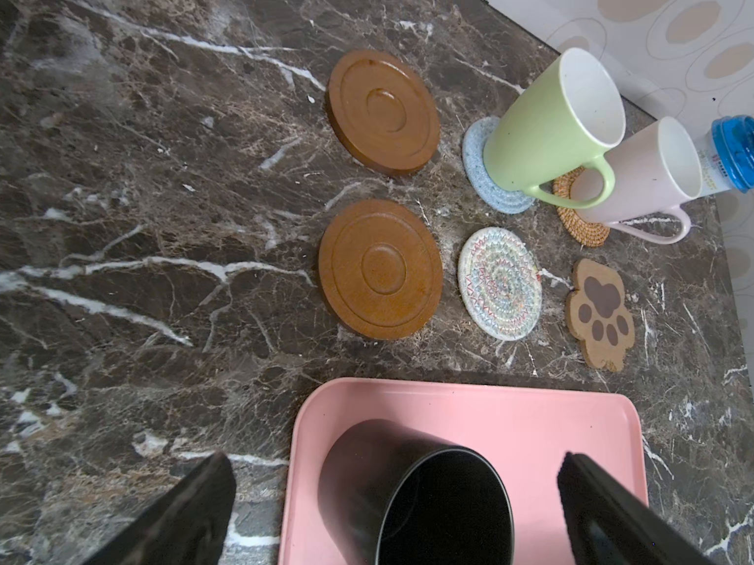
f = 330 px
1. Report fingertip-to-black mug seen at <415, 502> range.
about 17.3 cm
